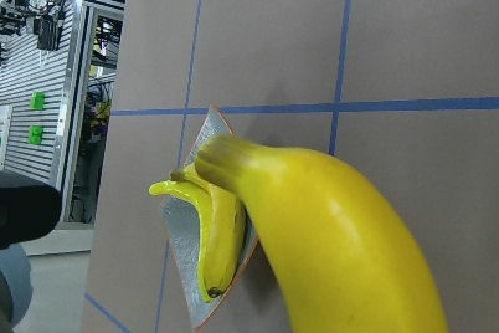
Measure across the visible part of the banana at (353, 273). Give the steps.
Physical size ~ 3.8 cm
Edge pixels: (286, 301), (417, 248)
Size in pixels = sqrt((417 - 286)**2 + (301 - 248)**2) = 141 px
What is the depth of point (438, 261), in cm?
49.5
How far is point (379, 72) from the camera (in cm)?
58.9
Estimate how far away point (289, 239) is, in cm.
15.1
